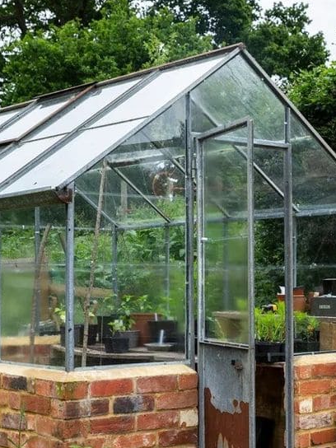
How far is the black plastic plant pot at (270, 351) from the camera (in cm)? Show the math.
Opposite edges: (255, 352), (285, 352)
Physical size ≈ 17.2 cm
Size in the image = 285 - 255 = 30 px
Focal length ≈ 860 px
Depth = focal length × physical size / size in the image = 860 × 17.2 / 30 = 493.1 cm
